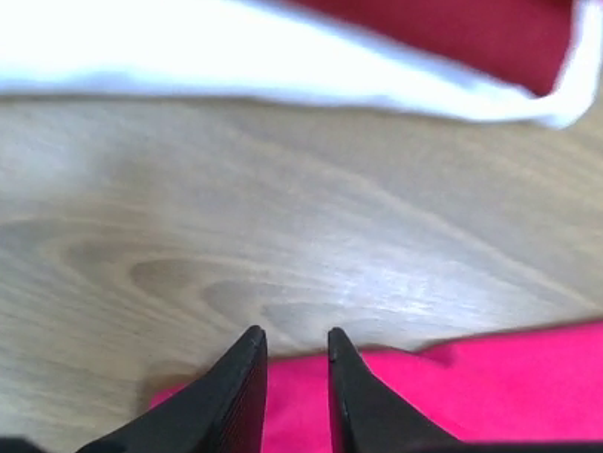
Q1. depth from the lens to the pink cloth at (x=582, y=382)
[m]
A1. I'd say 0.264m.

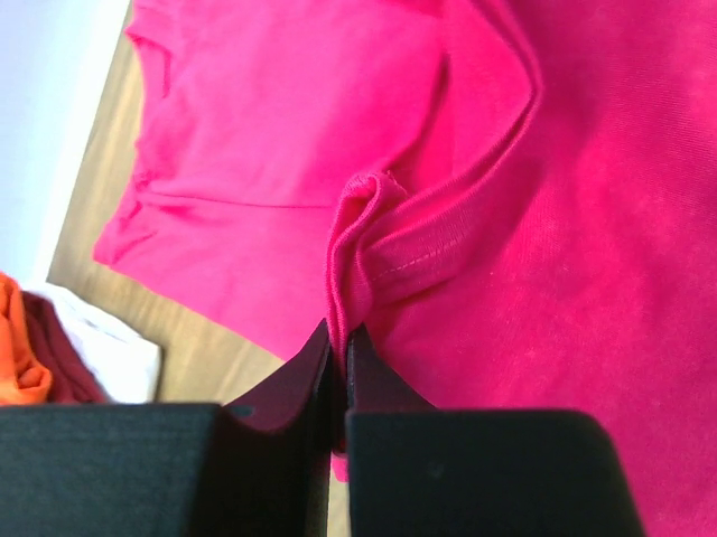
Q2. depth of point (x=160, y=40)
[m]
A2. I'd say 0.307m.

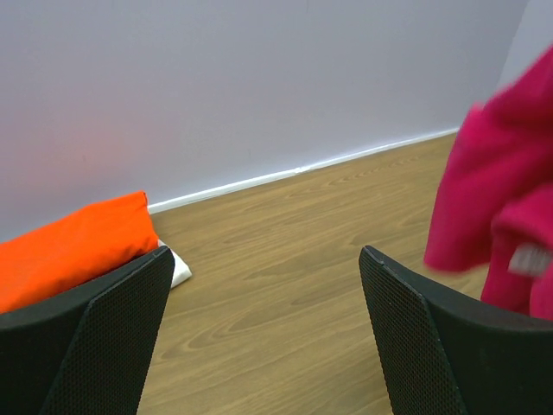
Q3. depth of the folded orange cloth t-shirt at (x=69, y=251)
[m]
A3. I'd say 0.464m.

